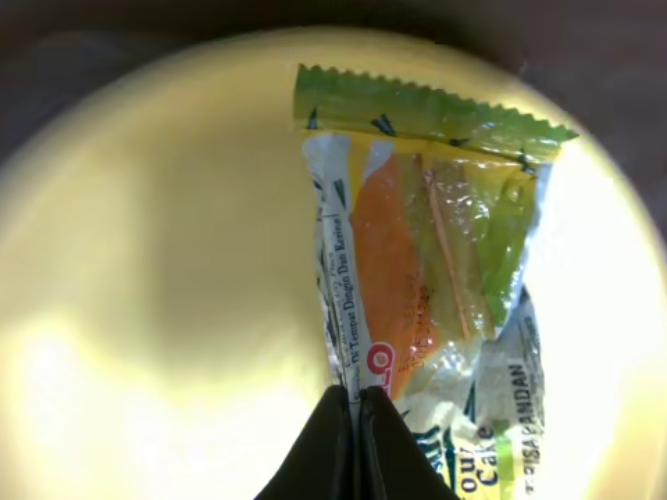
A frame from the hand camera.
* **the green-and-orange wrapper at pixel (430, 250) z-depth:** 11.1 cm
* **distance between the yellow plate at pixel (111, 279) and the green-and-orange wrapper at pixel (430, 250):** 7.9 cm
* **the spot at (509, 284) distance from viewpoint:** 11.5 cm
* **depth at the yellow plate at pixel (111, 279):** 11.2 cm
